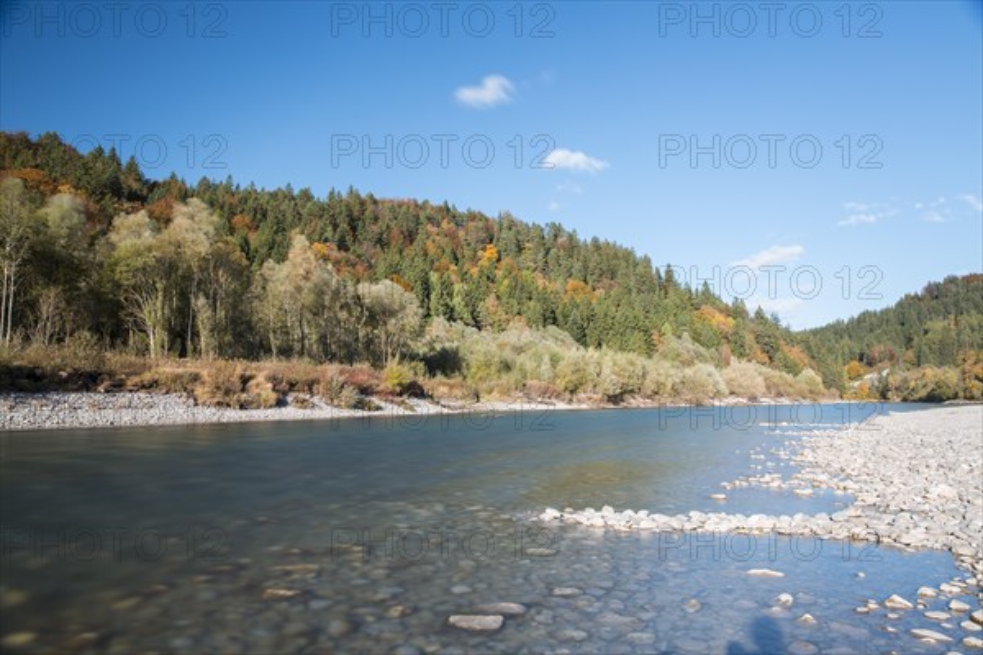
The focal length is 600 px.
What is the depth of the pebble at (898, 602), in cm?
702.7
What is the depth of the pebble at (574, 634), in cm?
606.6
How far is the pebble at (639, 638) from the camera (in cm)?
605.9
